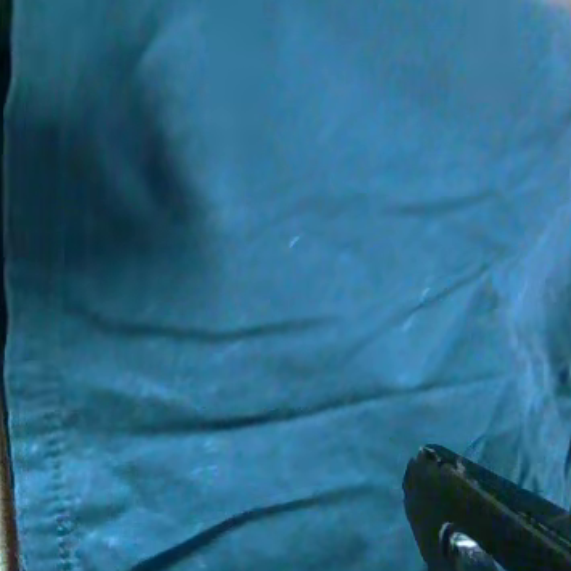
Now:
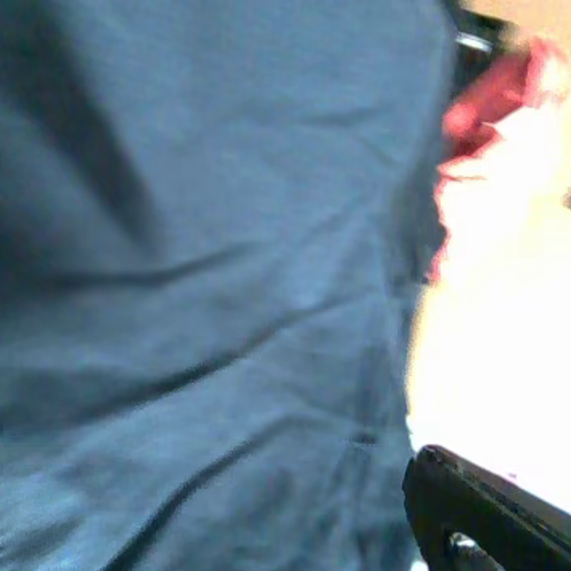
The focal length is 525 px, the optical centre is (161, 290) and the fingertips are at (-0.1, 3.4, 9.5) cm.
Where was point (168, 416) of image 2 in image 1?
[222, 450]
